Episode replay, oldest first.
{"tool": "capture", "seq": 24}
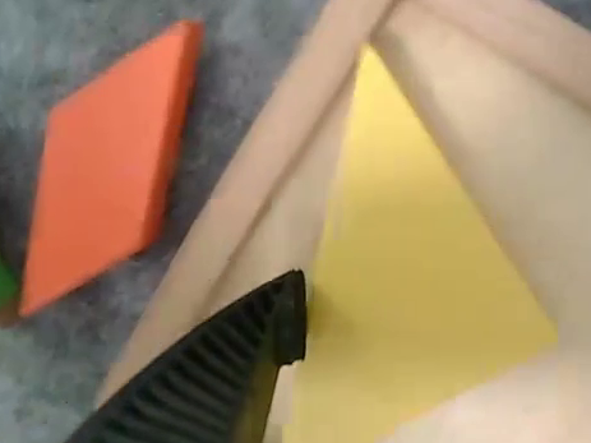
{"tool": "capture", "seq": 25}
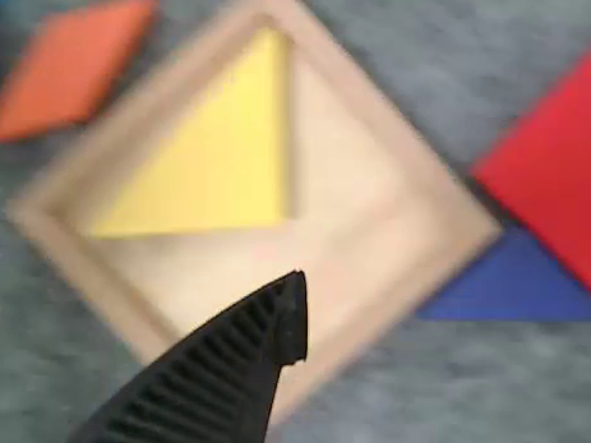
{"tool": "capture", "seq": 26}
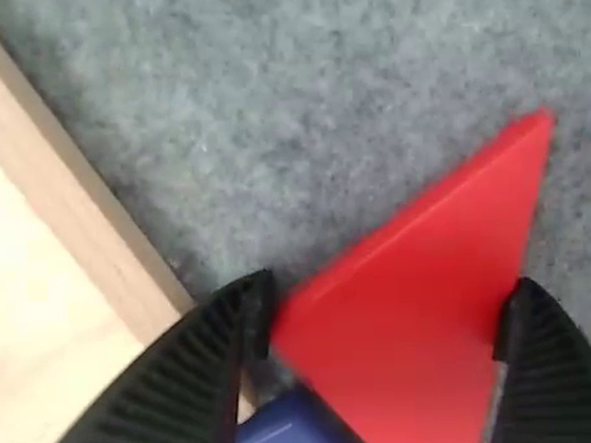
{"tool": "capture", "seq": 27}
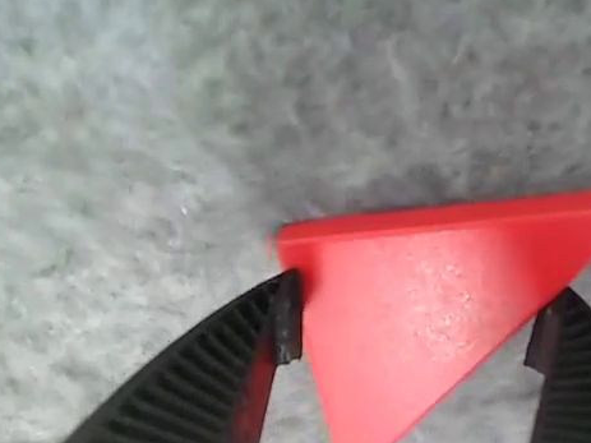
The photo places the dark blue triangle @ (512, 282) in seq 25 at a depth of 205 mm.
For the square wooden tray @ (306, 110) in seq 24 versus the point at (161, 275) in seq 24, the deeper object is the point at (161, 275) in seq 24.
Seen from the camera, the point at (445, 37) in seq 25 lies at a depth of 209 mm.
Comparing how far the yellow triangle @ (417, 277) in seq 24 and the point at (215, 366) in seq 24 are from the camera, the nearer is the point at (215, 366) in seq 24.
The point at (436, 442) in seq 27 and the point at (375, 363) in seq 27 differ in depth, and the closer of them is the point at (375, 363) in seq 27.
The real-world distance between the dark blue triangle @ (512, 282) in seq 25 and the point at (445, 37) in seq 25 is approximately 92 mm.
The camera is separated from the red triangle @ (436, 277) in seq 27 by 107 mm.
